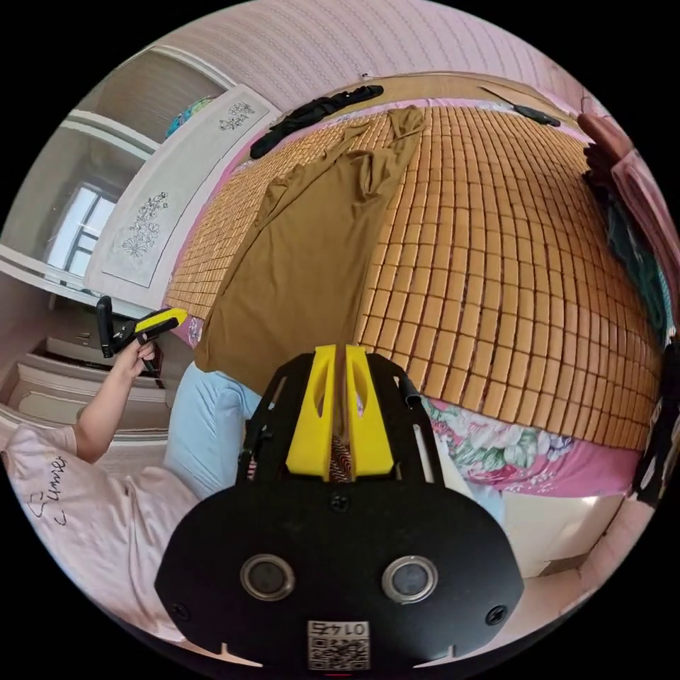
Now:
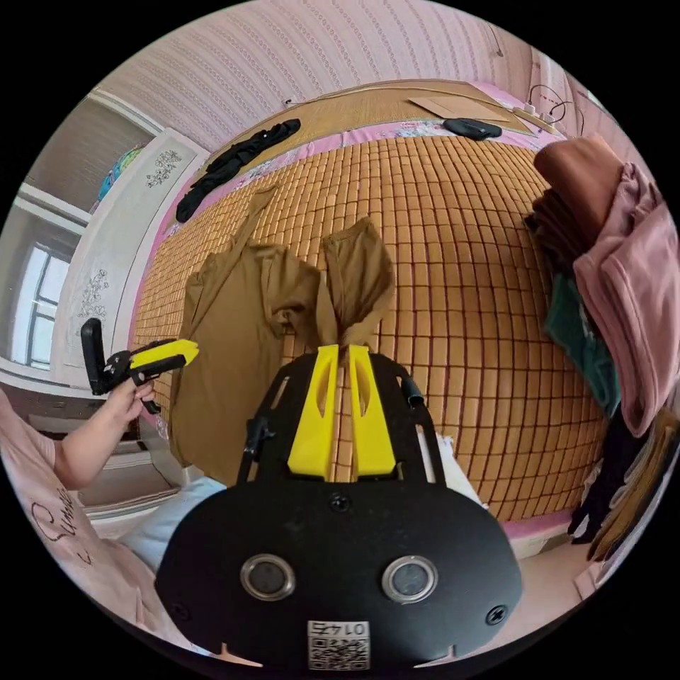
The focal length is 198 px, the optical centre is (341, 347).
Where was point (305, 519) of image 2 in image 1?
on the gripper
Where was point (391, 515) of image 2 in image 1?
on the gripper
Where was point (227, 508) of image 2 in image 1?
on the gripper
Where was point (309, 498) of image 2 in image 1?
on the gripper
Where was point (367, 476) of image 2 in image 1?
on the gripper
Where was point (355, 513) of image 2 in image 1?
on the gripper
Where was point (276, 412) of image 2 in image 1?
on the gripper
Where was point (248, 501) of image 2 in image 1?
on the gripper
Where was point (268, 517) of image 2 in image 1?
on the gripper
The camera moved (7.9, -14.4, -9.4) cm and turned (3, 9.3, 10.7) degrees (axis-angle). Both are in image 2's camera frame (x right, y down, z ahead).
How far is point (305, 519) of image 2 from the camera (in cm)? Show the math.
Same point in image 1: it moves with the camera, so can't triangulate
Estimated depth ~ 3.9 cm
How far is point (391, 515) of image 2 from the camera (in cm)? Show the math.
Same point in image 1: it moves with the camera, so can't triangulate
Estimated depth ~ 4.0 cm
